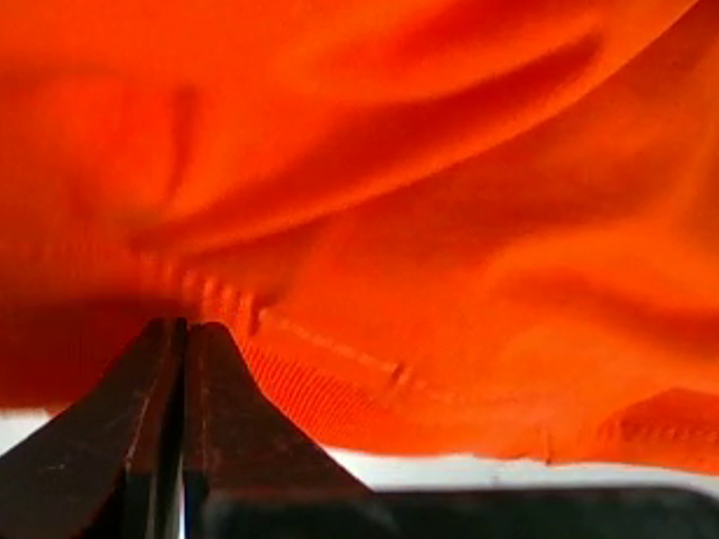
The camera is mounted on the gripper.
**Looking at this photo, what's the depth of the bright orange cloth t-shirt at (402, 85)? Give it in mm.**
140mm

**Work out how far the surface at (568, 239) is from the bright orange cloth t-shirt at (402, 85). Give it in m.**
0.049m

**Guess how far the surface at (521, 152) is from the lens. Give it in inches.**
6.5in

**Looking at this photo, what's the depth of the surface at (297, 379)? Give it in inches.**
6.7in

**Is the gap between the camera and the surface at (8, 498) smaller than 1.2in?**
no

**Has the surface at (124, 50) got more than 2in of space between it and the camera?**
yes

